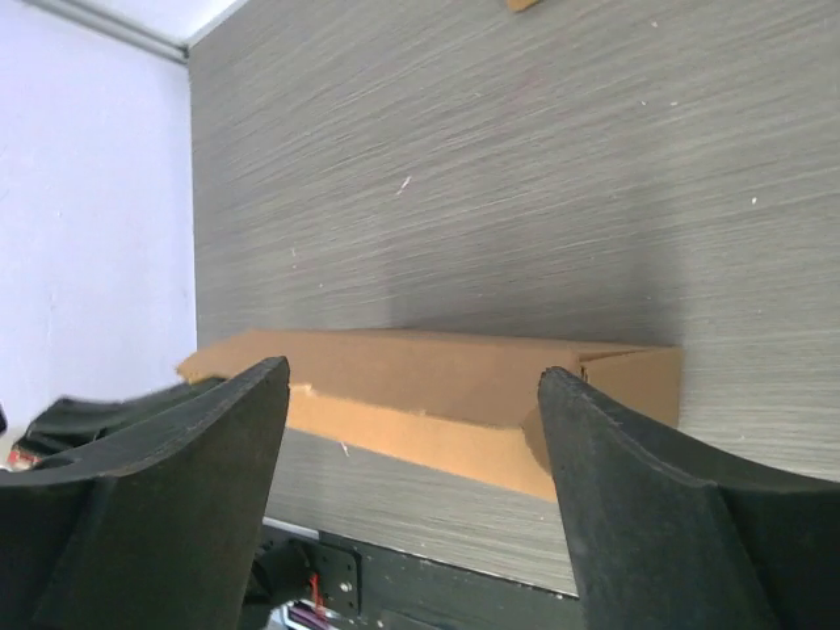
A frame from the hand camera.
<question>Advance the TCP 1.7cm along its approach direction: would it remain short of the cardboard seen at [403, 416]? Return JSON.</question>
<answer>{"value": true}</answer>
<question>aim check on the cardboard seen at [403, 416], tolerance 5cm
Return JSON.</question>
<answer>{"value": false}</answer>
